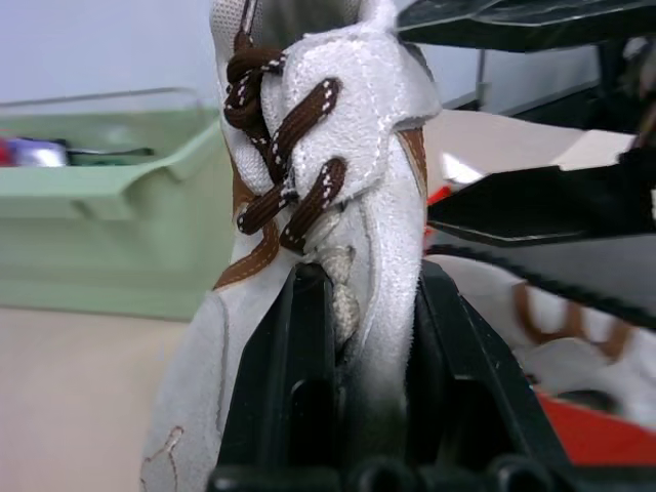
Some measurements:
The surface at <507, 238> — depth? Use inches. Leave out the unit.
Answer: 5
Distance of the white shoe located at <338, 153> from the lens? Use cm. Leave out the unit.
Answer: 8
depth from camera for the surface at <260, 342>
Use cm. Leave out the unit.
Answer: 7
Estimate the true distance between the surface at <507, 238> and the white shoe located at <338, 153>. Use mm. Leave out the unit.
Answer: 83
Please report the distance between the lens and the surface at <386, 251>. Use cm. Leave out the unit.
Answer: 7
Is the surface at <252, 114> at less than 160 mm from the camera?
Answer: yes
